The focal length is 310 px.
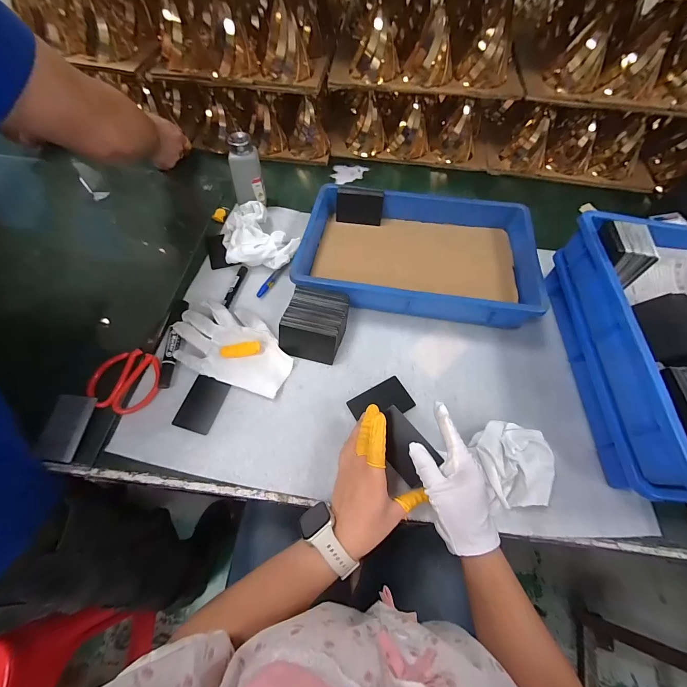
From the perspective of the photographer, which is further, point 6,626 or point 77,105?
point 6,626

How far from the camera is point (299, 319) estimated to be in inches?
17.49

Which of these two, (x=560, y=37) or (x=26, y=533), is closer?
(x=26, y=533)

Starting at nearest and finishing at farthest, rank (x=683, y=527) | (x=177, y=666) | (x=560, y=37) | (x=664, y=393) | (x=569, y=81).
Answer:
(x=177, y=666) < (x=664, y=393) < (x=683, y=527) < (x=569, y=81) < (x=560, y=37)

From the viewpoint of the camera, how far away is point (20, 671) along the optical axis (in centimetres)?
51.4

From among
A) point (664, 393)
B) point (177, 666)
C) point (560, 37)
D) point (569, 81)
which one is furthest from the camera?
point (560, 37)

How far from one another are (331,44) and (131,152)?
0.520 meters

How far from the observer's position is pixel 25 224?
673 millimetres

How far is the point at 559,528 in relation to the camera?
14.27 inches

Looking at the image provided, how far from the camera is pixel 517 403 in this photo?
436 mm

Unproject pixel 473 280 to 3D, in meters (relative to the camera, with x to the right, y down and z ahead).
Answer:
(0.198, -0.095, 0.479)

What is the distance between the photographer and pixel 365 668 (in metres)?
0.215

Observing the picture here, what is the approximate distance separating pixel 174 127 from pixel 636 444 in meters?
0.875

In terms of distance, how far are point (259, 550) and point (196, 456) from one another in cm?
20.4

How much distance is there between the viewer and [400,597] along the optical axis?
1.577ft

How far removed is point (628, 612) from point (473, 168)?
1302 millimetres

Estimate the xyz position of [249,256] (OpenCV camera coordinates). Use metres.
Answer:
(-0.158, -0.144, 0.515)

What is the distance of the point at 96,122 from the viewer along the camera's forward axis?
1.161ft

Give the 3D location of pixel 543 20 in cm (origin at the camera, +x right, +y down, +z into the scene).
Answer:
(43.7, -70.7, 69.5)

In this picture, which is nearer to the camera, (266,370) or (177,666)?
(177,666)

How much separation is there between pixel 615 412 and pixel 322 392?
0.359 meters

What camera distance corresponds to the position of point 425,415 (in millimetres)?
426

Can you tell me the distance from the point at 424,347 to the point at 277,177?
0.500 m
